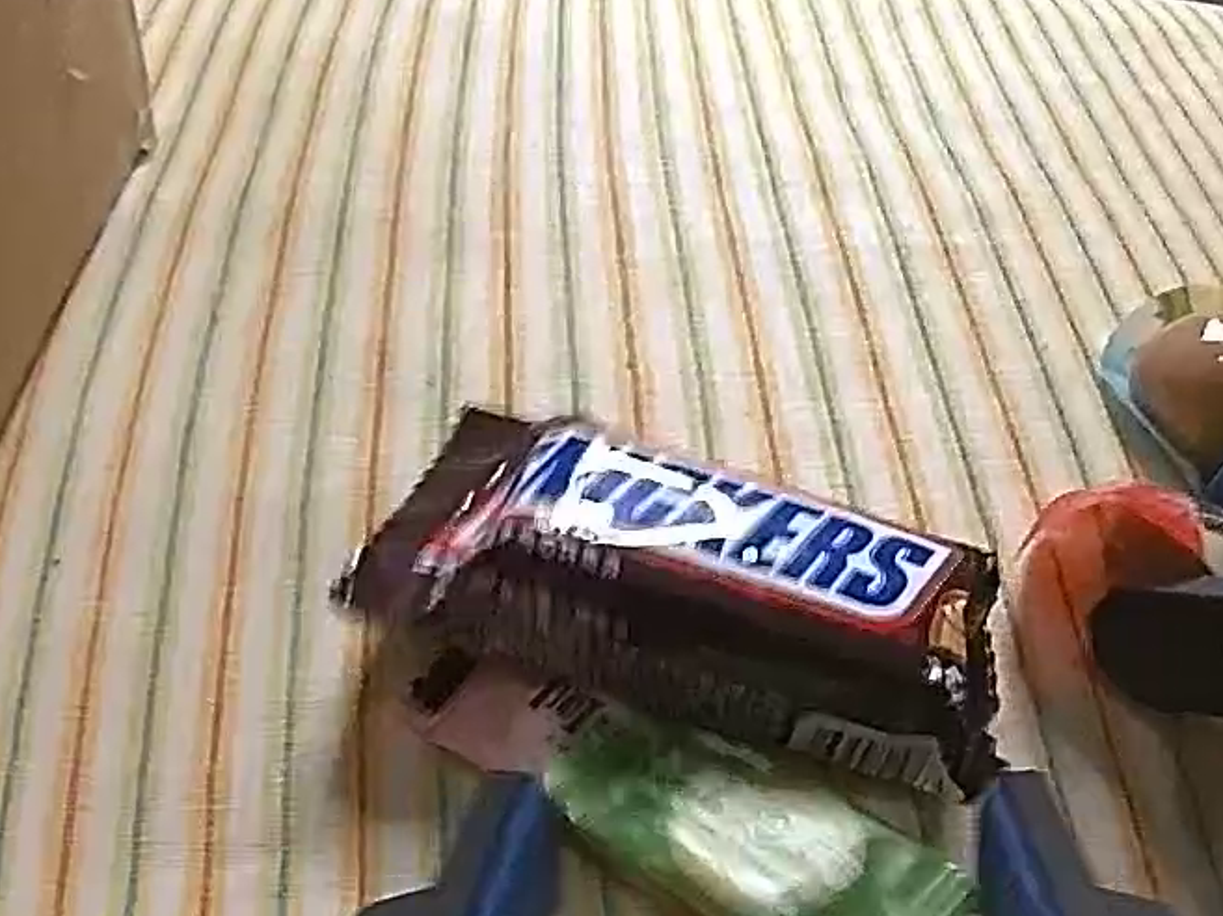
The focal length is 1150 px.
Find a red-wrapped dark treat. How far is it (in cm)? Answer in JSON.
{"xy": [771, 617], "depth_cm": 12.3}
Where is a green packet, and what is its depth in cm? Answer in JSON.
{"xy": [812, 885], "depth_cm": 11.6}
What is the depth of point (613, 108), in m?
0.21
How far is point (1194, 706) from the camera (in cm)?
13.6
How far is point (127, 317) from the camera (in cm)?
16.3
